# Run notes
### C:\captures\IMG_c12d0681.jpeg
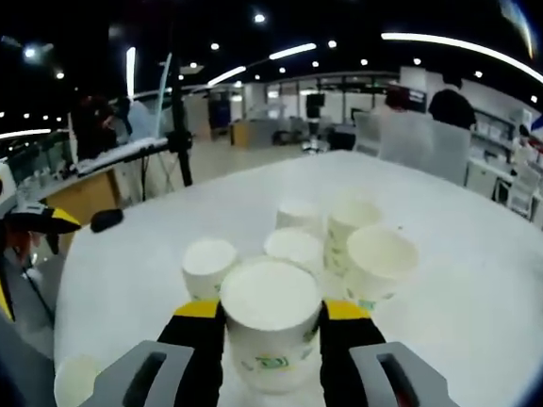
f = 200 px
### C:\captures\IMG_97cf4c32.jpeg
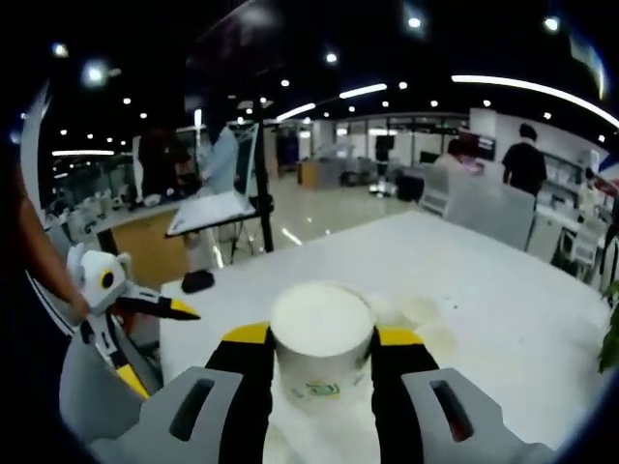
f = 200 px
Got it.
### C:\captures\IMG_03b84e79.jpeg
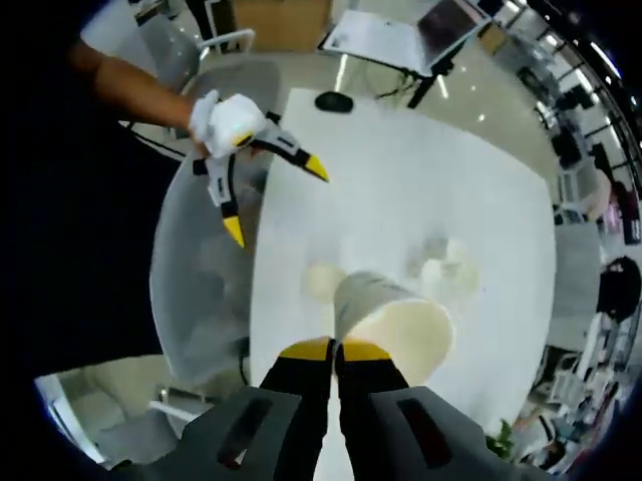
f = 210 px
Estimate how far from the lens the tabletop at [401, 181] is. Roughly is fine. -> about 468mm
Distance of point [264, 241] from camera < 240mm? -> no
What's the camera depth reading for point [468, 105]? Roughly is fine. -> about 1628mm
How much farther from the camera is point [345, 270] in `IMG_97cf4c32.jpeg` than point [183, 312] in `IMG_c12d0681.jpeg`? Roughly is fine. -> 472mm
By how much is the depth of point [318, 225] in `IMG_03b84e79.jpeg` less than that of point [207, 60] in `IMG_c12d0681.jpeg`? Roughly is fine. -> 3518mm
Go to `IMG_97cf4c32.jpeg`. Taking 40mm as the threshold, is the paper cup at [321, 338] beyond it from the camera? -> yes
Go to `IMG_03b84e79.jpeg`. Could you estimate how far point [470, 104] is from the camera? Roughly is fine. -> about 1638mm
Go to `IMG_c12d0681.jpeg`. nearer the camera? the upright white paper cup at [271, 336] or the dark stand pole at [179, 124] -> the upright white paper cup
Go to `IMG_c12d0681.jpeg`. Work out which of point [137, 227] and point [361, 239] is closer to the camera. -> point [361, 239]
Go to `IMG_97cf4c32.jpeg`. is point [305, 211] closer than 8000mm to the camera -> yes
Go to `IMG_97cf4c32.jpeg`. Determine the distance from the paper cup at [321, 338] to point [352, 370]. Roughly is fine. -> about 28mm
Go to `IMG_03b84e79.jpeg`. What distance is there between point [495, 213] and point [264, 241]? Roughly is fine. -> about 647mm
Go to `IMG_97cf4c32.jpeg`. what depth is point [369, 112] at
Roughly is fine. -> about 4615mm
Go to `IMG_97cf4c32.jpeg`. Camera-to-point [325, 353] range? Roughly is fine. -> about 77mm
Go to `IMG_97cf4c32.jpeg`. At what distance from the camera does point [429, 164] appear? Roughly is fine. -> about 1906mm
